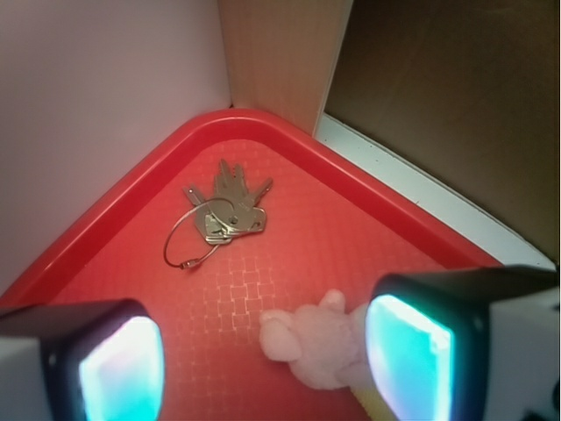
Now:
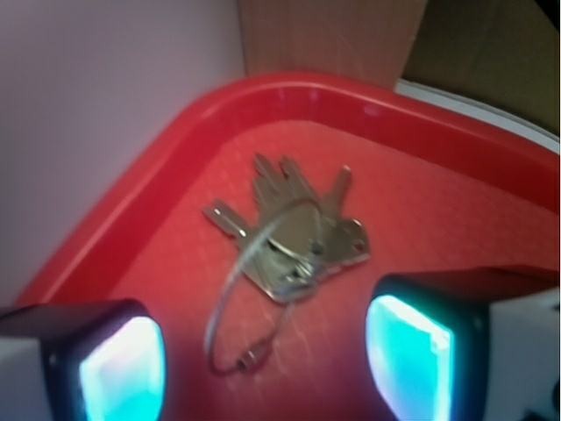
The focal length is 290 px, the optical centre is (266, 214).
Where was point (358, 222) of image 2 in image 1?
[263, 210]
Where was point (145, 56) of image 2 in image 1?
[162, 98]
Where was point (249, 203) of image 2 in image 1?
[210, 188]
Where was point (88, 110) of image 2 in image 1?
[128, 128]
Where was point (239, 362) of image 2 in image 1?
[181, 265]
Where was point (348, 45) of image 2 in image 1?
[286, 103]
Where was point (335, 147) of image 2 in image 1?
[270, 163]
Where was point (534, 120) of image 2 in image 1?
[420, 166]
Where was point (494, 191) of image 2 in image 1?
[356, 209]
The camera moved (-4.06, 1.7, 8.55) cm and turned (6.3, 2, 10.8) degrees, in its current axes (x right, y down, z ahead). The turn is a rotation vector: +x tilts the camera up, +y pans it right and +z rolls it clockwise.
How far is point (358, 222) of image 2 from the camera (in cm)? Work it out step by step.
Same point in image 1: (263, 210)
Lens distortion: small
With the camera's turn undone = (263, 210) rotated by (-6.3, -2, -10.8) degrees = (255, 243)
Disparity in x = 255 - 358 = -103 px
Pixels from centre = 255 - 266 = -11 px
Depth = (focal length × move right - pixels from centre × move ahead) / disparity = (290 × (-4.06) - (-11) × 8.55) / (-103) = (-1177.4 - (-94.05)) / (-103) = -1083.35 / (-103) = 10.5 cm
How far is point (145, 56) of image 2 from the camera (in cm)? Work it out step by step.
Same point in image 1: (162, 98)
Lens distortion: too large to triangulate
Estimated depth ≈ 10.0 cm
